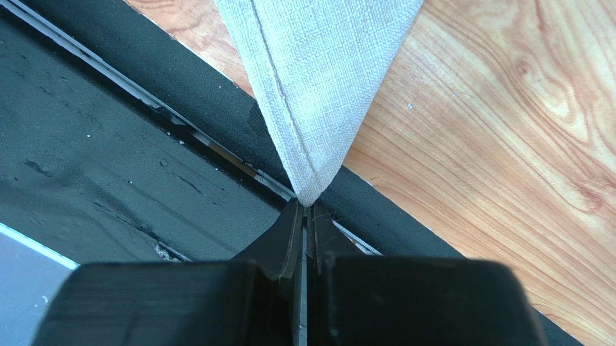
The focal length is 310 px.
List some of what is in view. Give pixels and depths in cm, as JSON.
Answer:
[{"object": "black strip", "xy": [144, 166], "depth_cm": 15.4}]

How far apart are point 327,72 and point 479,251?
0.392 feet

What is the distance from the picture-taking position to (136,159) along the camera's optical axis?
153 millimetres

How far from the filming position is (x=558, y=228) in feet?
0.47

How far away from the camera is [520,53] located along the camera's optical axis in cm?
11.2

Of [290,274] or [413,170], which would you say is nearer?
[290,274]

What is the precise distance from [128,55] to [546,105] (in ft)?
0.60

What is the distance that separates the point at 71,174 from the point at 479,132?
0.646 feet

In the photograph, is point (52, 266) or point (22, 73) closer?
point (22, 73)

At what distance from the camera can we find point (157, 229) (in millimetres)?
171

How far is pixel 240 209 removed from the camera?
0.16 meters

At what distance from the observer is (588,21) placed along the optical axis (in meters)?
0.10

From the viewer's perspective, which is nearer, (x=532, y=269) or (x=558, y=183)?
(x=558, y=183)

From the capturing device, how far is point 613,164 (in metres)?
0.13

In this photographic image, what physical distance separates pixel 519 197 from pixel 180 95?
168 mm

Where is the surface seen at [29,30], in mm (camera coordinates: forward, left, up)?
(132, 118, 61)

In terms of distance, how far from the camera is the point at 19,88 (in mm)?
141

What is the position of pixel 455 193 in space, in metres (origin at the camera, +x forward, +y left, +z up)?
(0.143, -0.070, -0.010)
